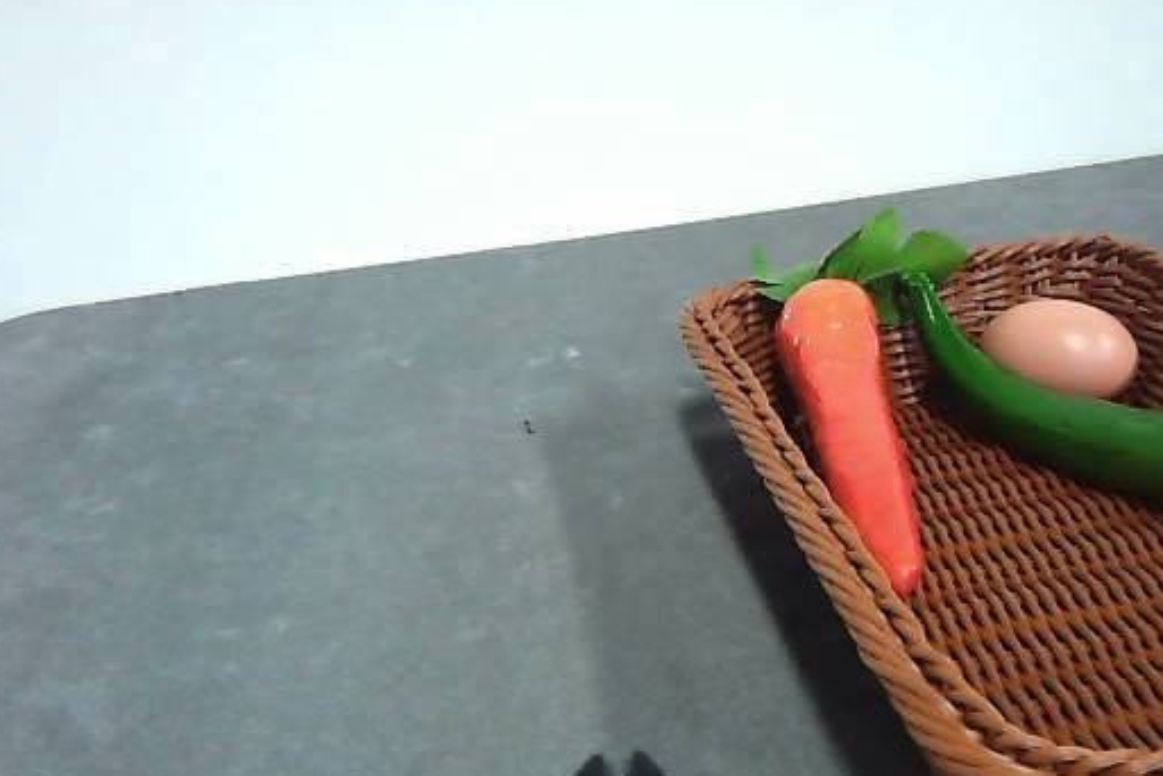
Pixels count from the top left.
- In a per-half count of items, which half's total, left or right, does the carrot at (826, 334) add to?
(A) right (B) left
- (A) right
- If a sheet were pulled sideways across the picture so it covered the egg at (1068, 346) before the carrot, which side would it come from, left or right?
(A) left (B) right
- (B) right
